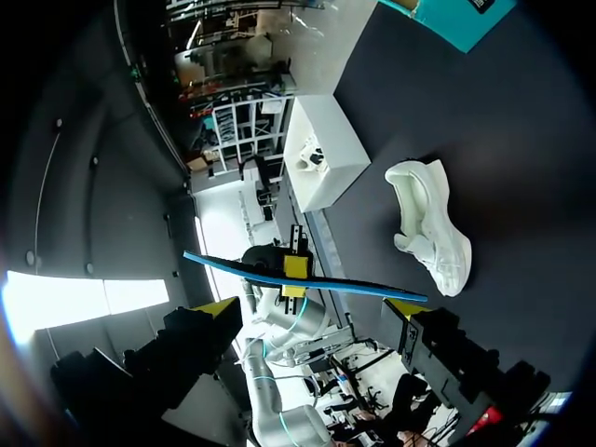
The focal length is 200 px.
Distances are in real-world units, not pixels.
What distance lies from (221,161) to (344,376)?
5159 mm

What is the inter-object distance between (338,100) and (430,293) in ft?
2.17

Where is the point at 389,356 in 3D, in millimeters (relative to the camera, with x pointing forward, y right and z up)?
(2305, 1161, -1897)

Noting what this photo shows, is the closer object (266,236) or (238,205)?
(266,236)

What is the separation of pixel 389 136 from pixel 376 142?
0.06 metres

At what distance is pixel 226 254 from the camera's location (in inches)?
174.82

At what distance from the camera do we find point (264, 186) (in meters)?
3.58

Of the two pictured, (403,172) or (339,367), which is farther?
(339,367)

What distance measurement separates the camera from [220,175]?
4615 mm

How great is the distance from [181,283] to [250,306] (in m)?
3.81

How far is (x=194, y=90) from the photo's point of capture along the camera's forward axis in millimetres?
2189

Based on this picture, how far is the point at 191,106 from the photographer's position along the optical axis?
7.594 feet

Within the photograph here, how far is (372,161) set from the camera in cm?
52.1

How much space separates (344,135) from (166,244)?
4.84 metres

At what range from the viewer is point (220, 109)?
2.59m

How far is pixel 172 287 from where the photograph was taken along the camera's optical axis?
347.9 centimetres

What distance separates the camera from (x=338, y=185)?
25.02 inches

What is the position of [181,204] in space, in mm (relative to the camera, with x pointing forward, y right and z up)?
(4320, -3461, 656)

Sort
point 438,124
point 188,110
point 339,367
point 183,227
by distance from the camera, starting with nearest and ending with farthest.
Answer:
point 438,124 < point 339,367 < point 188,110 < point 183,227

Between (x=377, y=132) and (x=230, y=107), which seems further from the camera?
(x=230, y=107)

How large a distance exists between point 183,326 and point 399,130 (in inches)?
19.73

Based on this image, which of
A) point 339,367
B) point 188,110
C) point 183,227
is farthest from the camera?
point 183,227

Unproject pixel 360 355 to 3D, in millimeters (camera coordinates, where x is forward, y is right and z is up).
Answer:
(3162, 954, -2460)
